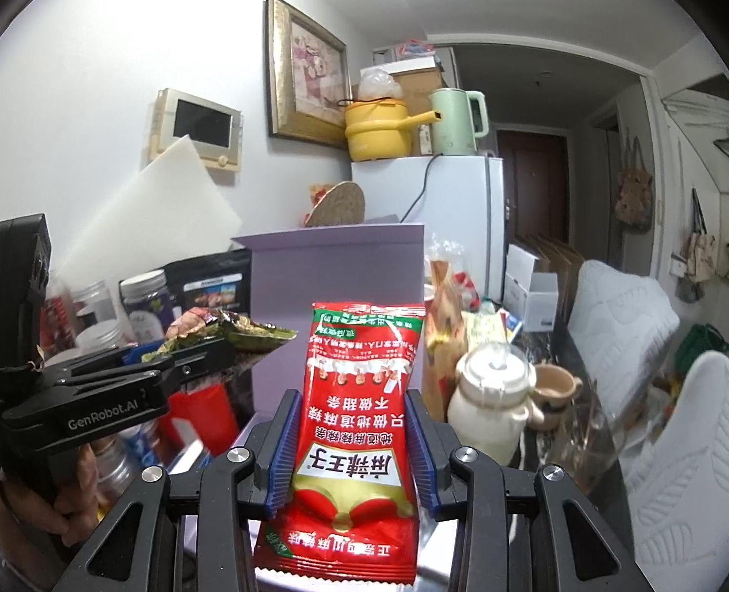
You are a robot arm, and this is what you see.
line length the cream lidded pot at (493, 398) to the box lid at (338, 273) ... 22.5 centimeters
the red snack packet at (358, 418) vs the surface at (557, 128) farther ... the surface at (557, 128)
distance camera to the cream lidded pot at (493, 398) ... 26.9 centimeters
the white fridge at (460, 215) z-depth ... 90.0 centimeters
